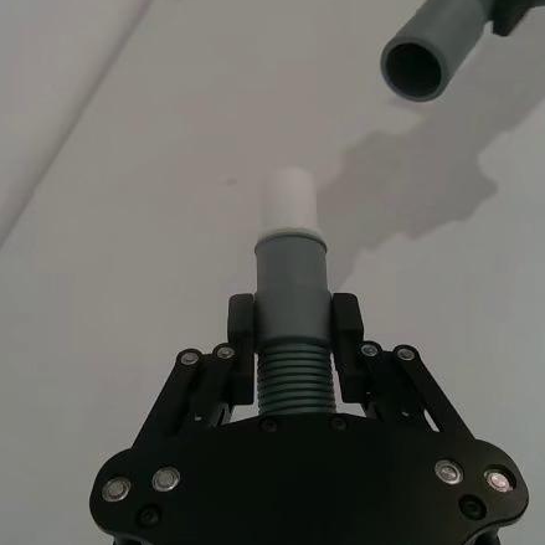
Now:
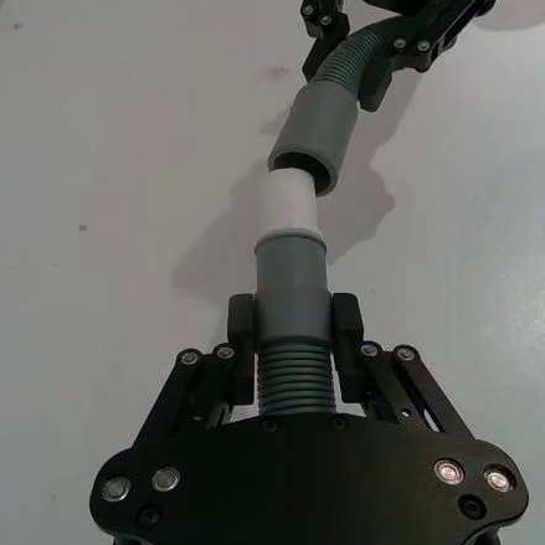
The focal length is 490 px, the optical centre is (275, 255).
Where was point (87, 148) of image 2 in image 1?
[240, 113]
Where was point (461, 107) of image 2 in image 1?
out of view
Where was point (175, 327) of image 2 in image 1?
hidden
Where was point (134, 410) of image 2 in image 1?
hidden
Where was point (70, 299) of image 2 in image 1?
[221, 244]
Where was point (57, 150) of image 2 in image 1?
[214, 113]
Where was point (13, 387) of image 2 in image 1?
[171, 312]
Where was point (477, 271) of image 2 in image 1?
out of view
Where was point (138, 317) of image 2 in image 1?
hidden
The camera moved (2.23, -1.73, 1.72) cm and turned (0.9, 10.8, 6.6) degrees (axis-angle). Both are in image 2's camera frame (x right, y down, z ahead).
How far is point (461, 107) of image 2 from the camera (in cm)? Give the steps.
Match in image 1: out of view, so can't triangulate
Estimated depth ≈ 30.4 cm
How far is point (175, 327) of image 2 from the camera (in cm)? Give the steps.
Match in image 1: hidden, so can't triangulate
Estimated depth ≈ 22.9 cm
